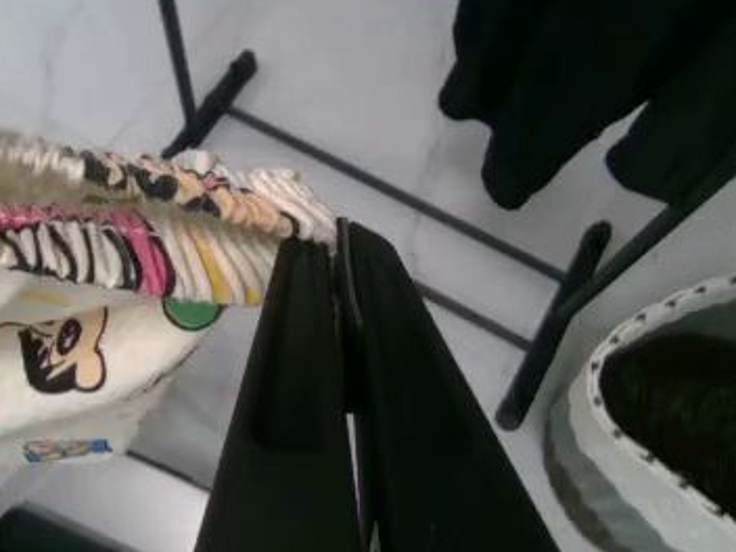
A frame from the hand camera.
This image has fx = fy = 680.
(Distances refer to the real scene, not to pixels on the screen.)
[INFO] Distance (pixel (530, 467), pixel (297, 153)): 66.6 cm.
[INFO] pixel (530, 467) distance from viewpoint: 110.3 cm.
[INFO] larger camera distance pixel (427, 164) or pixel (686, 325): Pixel (427, 164).
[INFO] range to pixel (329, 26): 136.2 cm.
